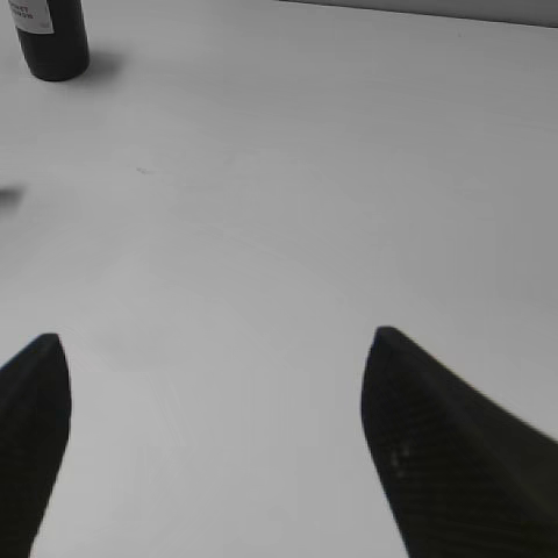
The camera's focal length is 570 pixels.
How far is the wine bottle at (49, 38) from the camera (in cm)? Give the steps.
Real size ≈ 5.5 cm
Edges: (22, 43), (84, 32)
Size in pixels = √((84 − 22)² + (43 − 32)²) = 63 px
Depth = focal length × real size / size in pixels = 570 × 5.5 / 63 = 49.8 cm
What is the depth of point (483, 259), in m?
0.40
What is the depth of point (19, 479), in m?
0.09
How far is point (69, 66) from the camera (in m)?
0.52
